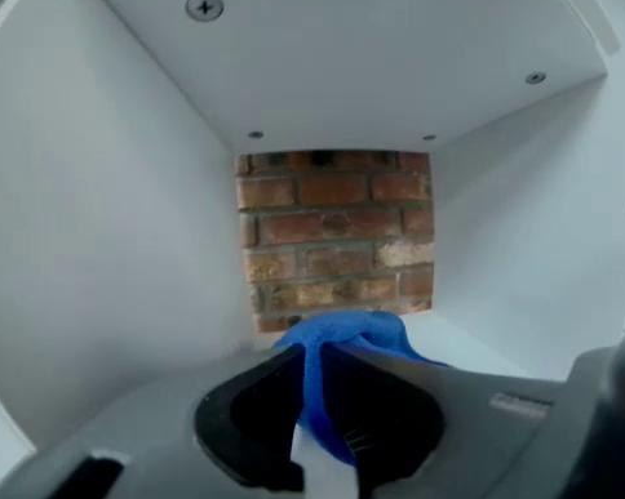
I want to know how far the surface at 225,404 is from the camera. Give it in centimetres.
Answer: 4.3
Compute the depth of the surface at 182,344 in camera coordinates. Give it in centimetres.
Answer: 8.8
Compute the depth of the surface at 283,183 in camera coordinates. Give it in centimetres.
Answer: 30.4
Distance of the surface at 211,208 from the lens? Give it in centimetres.
Answer: 14.8
Along the viewing direction, how far away is the surface at 317,252? Give it in centimetres.
Answer: 32.2
Taking the surface at 203,360 as the reference, how far behind it is the surface at 284,215 in depth? Give it in centimetres.
Answer: 20.3
